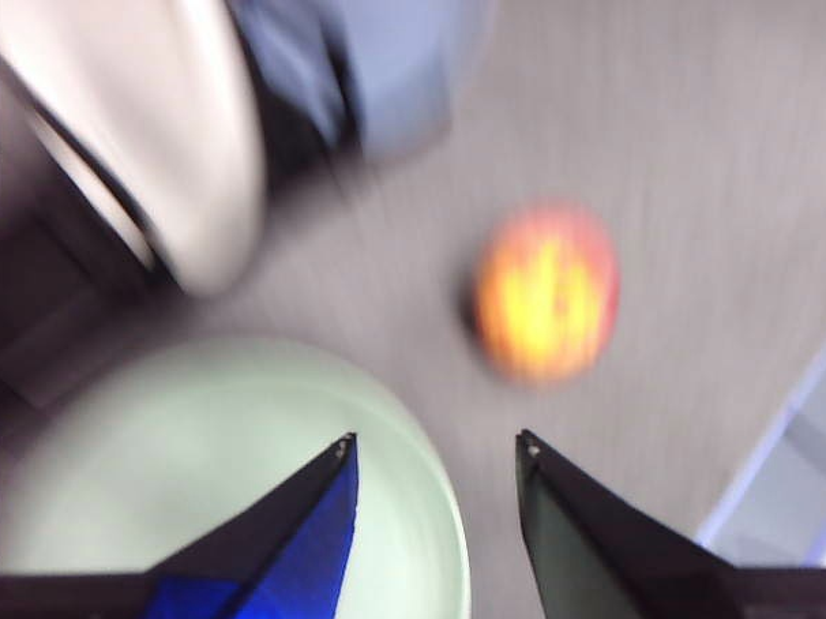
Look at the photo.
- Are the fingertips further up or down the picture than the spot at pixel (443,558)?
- up
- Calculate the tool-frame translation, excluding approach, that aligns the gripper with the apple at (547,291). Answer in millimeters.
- 57 millimeters to the right, 22 millimeters down
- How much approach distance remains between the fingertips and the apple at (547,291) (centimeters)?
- approximately 19.2 centimeters
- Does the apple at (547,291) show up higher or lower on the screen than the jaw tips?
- higher
